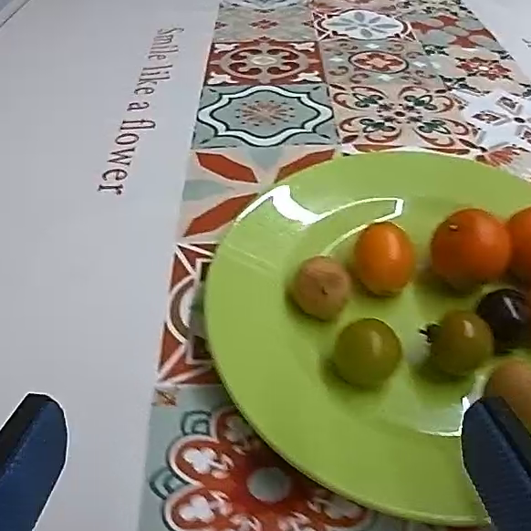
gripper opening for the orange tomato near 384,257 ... 30 mm
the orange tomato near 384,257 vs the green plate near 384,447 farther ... the orange tomato
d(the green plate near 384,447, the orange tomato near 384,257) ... 89 mm
